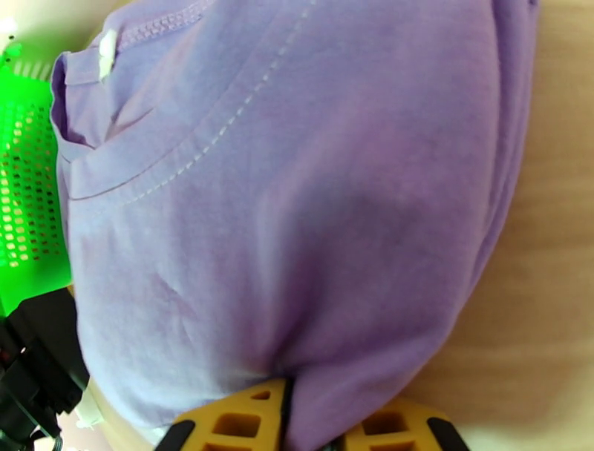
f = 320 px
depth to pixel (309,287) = 7.6 centimeters.
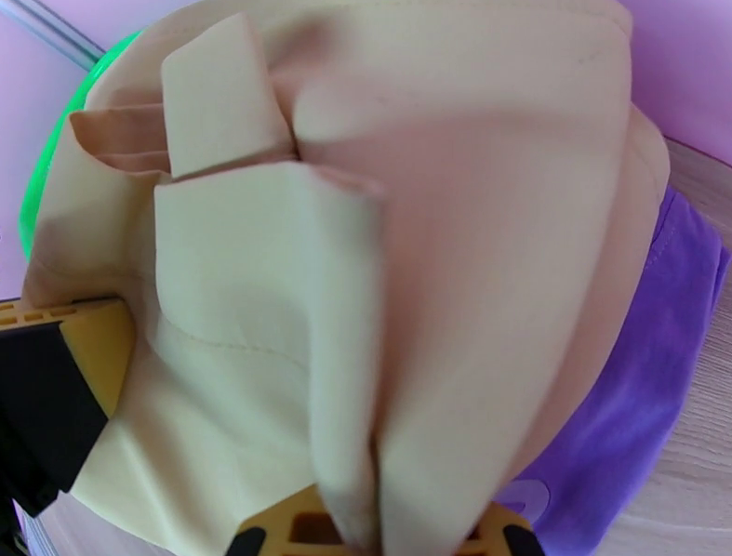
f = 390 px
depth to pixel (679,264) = 13.1 centimeters.
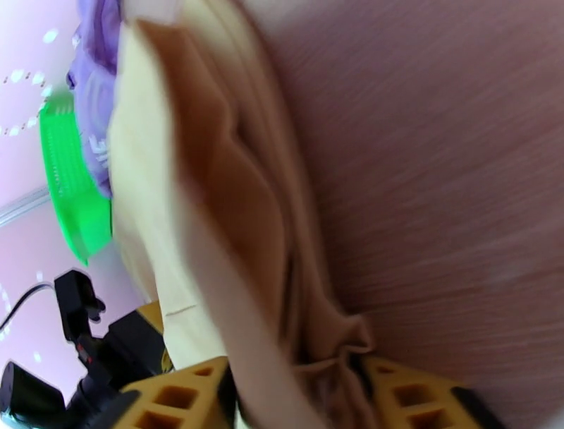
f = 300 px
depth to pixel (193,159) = 8.5 centimeters.
